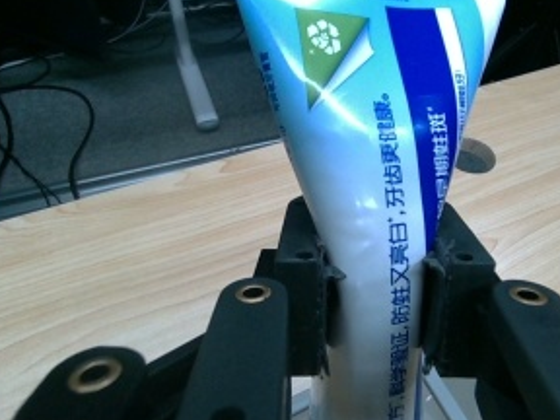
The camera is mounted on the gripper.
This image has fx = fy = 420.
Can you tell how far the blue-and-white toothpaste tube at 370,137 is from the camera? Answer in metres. Roughly 0.07 m from the viewpoint.
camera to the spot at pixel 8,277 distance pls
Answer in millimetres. The spot at pixel 8,277 sits about 318 mm away.
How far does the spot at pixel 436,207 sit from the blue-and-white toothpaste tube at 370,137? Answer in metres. Straight line: 0.02 m.
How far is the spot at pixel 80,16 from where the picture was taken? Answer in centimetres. The spot at pixel 80,16 sits about 126 cm away.
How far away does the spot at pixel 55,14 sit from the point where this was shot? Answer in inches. 52 in from the camera.
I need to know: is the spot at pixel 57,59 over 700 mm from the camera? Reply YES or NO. YES
